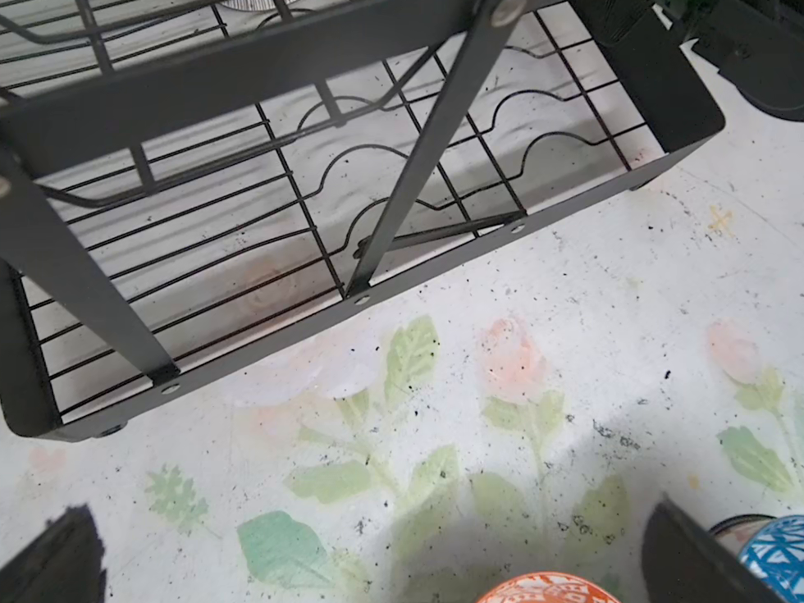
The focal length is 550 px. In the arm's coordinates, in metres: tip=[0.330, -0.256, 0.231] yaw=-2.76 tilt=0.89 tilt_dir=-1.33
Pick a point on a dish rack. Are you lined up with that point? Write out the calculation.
Dish rack: at (288, 212)
Where the gripper would land if it went straight down: (300, 508)
Error right in the image ≈ -0.015 m
Error up in the image ≈ 0.156 m
Image right, in the arm's axes = (cos(yaw), sin(yaw)) = (cos(-2.76), sin(-2.76)) = (-0.928, -0.372)
Image up, in the arm's axes = (-sin(yaw), cos(yaw)) = (0.372, -0.928)
Move = error right × image right + error up × image up = -0.015 × (-0.928, -0.372) + 0.156 × (0.372, -0.928) = (0.072, -0.139) m
Target = tip + move = (0.330, -0.256) + (0.072, -0.139) = (0.402, -0.395) m
Distance to move = √(0.072² + (-0.139)²) = 0.157 m
Lined up (within 0.02 m)? 0.157 ≥ 0.02, so no
